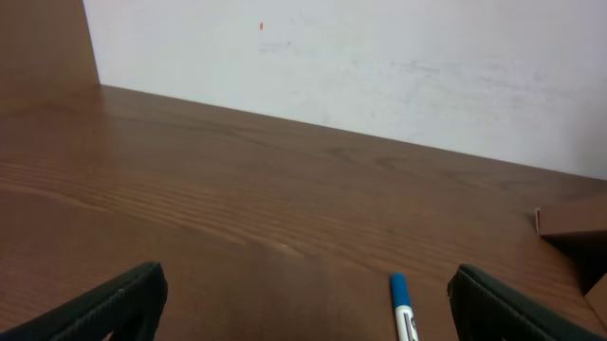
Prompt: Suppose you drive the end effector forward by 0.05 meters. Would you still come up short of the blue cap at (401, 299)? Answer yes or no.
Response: Yes

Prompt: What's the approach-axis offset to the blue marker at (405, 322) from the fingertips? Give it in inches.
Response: 4.1

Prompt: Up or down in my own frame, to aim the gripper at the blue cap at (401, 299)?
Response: down

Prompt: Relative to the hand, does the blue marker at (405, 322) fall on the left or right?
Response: right

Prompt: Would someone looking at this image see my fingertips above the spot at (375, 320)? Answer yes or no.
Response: Yes

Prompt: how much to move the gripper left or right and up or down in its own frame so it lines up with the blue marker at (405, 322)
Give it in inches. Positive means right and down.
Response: (+3.3, +6.1)

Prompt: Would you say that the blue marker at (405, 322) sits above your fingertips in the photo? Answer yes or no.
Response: No

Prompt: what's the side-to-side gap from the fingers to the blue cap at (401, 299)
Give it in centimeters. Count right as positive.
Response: +8.7

